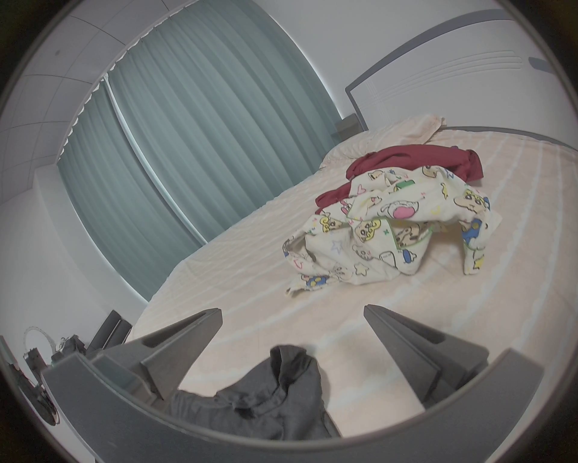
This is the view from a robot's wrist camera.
depth of pixel (418, 334): 0.047 m
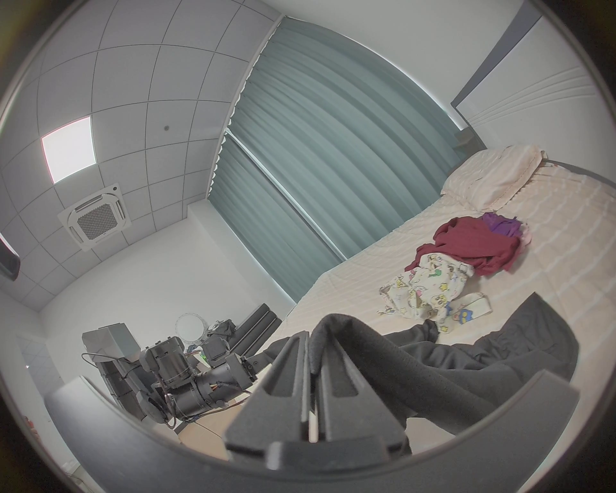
depth of pixel (182, 222): 2.912 m
